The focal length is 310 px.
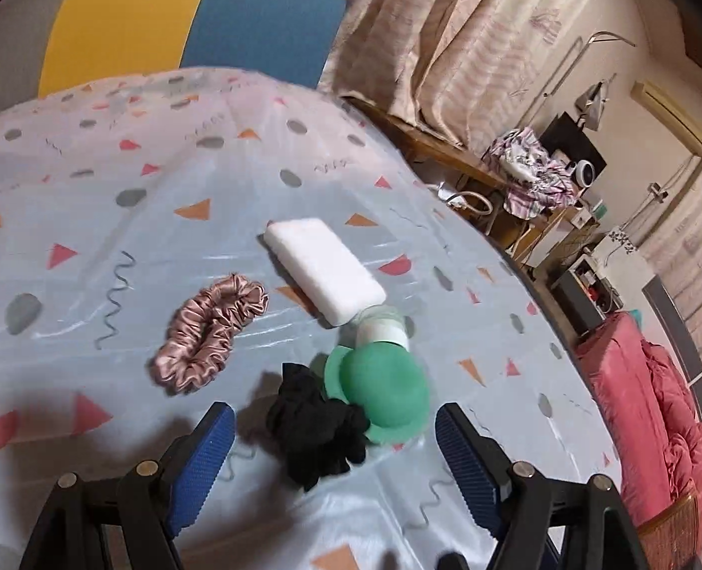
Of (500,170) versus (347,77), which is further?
(500,170)

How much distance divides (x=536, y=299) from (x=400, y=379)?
0.41 m

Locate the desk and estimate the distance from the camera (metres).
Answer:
(467, 321), 0.297 metres

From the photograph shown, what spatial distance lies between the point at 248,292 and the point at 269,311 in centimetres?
2.8

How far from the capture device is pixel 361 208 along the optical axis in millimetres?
341

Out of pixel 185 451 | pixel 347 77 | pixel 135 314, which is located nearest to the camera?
pixel 185 451

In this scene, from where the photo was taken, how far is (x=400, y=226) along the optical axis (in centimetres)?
34.9

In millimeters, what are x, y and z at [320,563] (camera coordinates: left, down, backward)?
(13, 139, -106)

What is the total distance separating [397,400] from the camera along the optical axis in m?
0.17

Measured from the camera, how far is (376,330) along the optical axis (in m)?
0.20

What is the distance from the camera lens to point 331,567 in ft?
0.35

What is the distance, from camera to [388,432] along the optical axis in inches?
6.35

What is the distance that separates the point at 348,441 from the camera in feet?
0.44

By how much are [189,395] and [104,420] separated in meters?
0.05

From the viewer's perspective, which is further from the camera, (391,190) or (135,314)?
(391,190)

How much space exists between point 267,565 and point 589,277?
107.29 inches

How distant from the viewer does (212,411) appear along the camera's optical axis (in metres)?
0.10

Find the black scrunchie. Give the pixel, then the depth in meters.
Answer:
(314, 433), 0.122 meters

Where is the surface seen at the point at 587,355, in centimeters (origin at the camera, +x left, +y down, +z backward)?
(-112.2, 29.0, -110.0)
